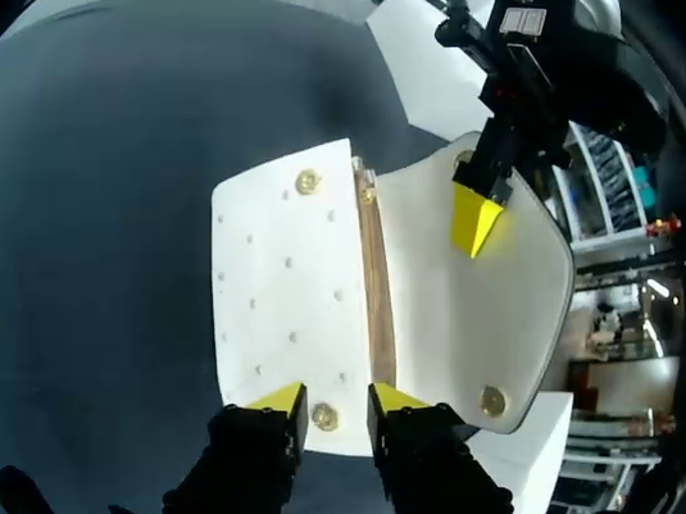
Subtracting the depth of the surface at 482,397 from that of the surface at 435,314 gives 0.036 m.
The range from the camera to the surface at 155,212 is 0.203 m.
From the look of it, the surface at 458,278 is 0.157 m from the camera.
Given the surface at 537,341 and the surface at 468,109, the farther one from the lens is the surface at 468,109.
Along the camera's viewing axis, the surface at 518,481 is 0.232 m out.
The distance from the surface at 155,212 to the surface at 518,481 is 0.569 m.
